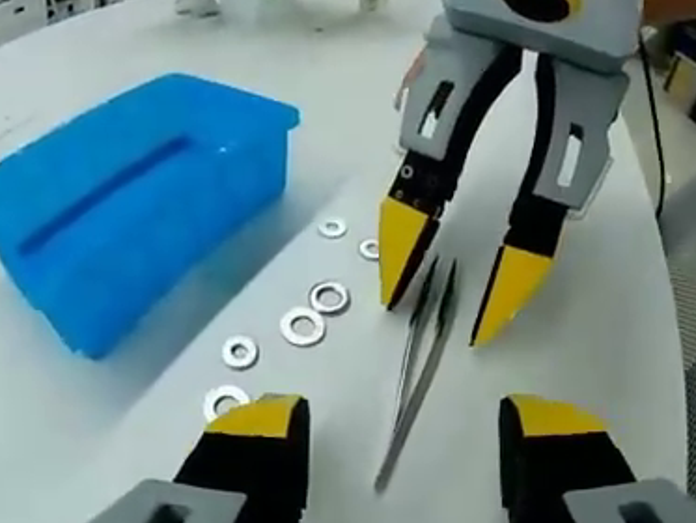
Q1. The spot at pixel column 667, row 90 is how far from the spot at pixel column 194, row 374 (inches)? Just the number.
A1. 229.7

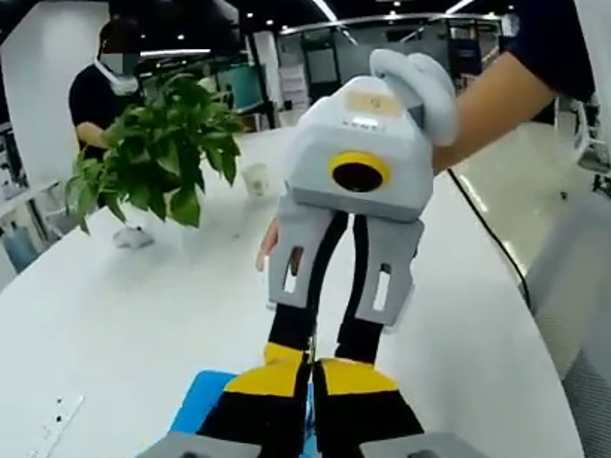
Q2. The spot at pixel column 502, row 325 is how far from the spot at pixel column 433, row 224 (inches)? Just the number.
A2. 10.6

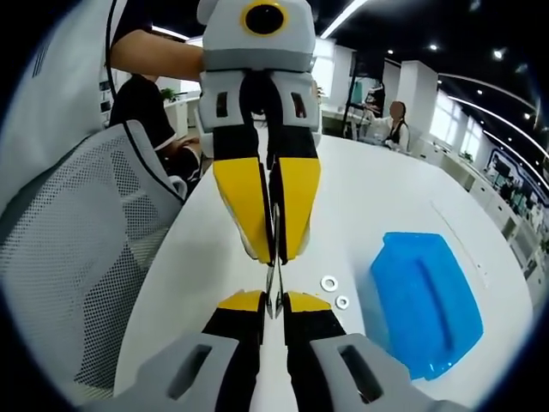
Q3. The spot at pixel column 214, row 214 is how far from the spot at pixel column 416, row 172 (inches)? Just the number.
A3. 28.1

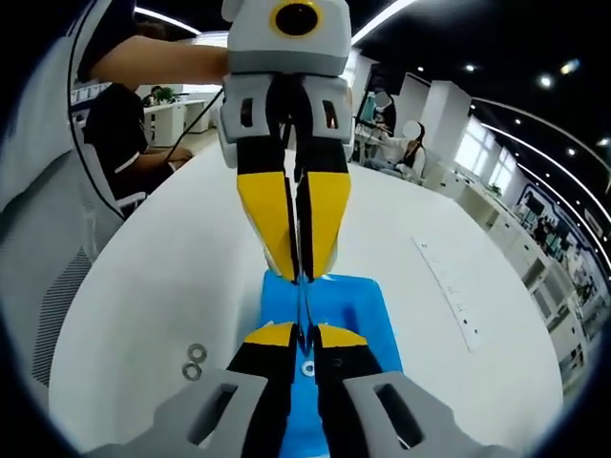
Q4. The spot at pixel column 368, row 66 is how far from the spot at pixel column 192, row 264 (inches)? Just the number.
A4. 184.3

